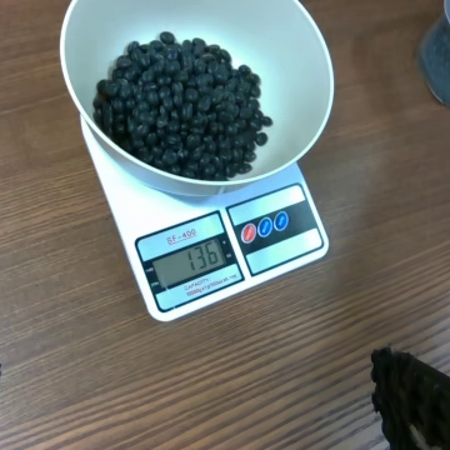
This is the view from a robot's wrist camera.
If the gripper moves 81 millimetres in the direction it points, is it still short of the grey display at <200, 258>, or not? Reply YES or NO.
YES
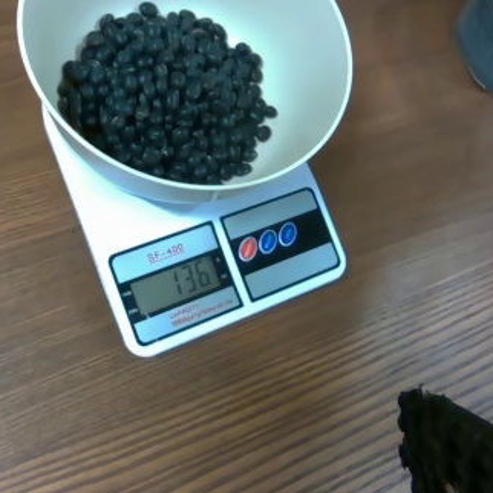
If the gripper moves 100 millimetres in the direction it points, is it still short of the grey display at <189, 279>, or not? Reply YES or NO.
YES
